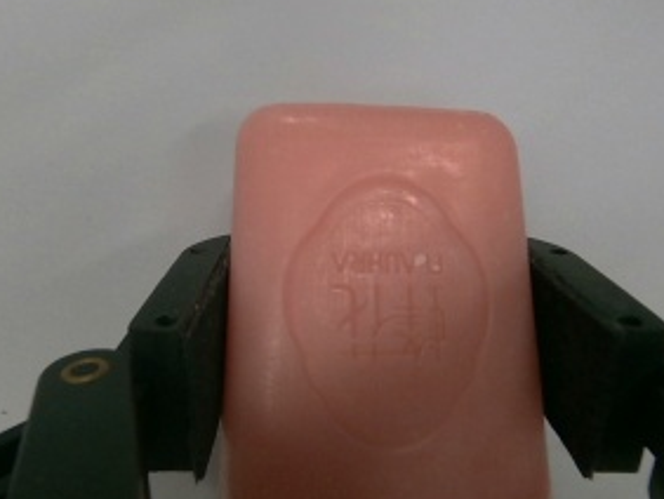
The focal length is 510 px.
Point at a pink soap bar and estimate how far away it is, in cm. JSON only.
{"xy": [384, 413], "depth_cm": 7.2}
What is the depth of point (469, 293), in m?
0.077
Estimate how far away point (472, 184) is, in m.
0.082
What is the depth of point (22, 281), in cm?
10.9
